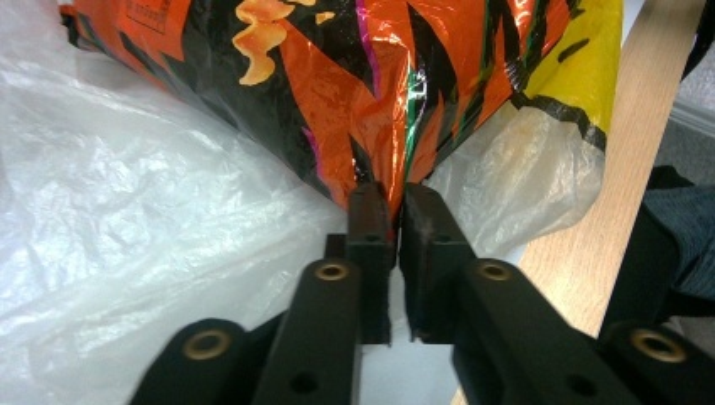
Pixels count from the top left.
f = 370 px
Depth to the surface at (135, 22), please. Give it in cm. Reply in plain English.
Seen from the camera, the surface at (135, 22) lies at a depth of 14.4 centimeters.
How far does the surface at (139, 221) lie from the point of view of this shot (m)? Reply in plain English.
The z-distance from the camera to the surface at (139, 221) is 0.159 meters.
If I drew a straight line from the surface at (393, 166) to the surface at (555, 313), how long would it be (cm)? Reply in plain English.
Straight-line distance, the surface at (393, 166) to the surface at (555, 313): 5.1 centimeters.
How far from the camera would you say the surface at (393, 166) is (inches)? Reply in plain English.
The surface at (393, 166) sits 3.8 inches from the camera.
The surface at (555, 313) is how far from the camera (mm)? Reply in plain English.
The surface at (555, 313) sits 60 millimeters from the camera.
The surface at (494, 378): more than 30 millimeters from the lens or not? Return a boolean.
true
